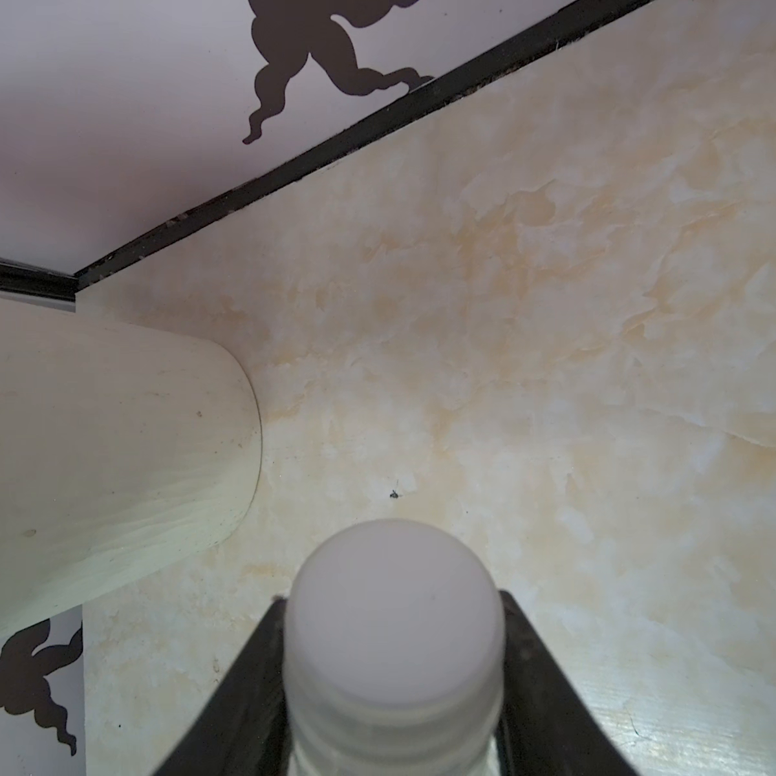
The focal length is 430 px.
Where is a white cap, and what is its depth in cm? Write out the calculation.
Pixel: (393, 621)
Opposite edges: (284, 647), (503, 647)
Apparent size = 503 - 284 = 219 px
Actual size ~ 3.7 cm
Depth = focal length * actual size / apparent size = 430 * 3.7 / 219 = 7.3 cm
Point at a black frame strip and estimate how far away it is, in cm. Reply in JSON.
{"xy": [440, 90], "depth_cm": 37.5}
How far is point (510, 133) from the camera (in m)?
0.326
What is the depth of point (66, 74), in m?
0.351
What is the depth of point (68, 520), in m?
0.287
